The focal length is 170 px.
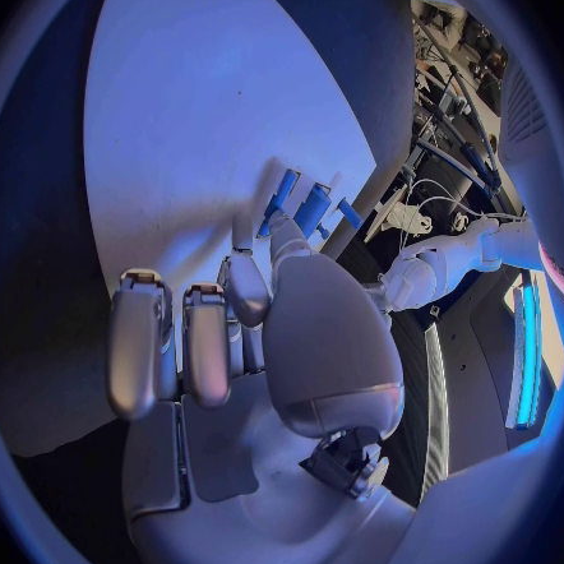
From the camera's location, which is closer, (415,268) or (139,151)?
(139,151)

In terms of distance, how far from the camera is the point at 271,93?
2.81 inches

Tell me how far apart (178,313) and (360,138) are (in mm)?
258

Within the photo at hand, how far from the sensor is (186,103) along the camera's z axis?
5.0 cm

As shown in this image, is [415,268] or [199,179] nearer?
[199,179]

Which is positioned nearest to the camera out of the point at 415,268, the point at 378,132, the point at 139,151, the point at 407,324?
the point at 139,151

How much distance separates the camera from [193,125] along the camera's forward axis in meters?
0.058

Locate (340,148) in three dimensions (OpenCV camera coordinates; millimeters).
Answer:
(63, -110, 154)

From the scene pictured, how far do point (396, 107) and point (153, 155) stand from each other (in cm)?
31.6

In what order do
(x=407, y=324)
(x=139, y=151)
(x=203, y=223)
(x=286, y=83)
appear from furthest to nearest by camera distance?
(x=407, y=324), (x=203, y=223), (x=286, y=83), (x=139, y=151)

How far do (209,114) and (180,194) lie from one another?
0.037 metres

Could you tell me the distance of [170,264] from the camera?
0.340ft

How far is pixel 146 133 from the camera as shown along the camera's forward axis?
0.149 ft

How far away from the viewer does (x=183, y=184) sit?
2.94 inches

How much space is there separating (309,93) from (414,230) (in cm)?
175.9

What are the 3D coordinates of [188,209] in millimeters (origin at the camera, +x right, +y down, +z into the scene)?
(-54, -33, 87)

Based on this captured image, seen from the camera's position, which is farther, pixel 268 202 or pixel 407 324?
pixel 407 324

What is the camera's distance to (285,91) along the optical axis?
0.247 ft

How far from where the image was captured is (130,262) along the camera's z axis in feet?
0.251

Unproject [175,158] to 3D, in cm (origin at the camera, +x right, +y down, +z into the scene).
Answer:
(-4.9, -4.6, 6.3)

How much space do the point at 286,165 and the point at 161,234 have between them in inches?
3.80

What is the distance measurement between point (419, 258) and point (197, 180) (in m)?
0.431

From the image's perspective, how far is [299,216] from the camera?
15.0cm
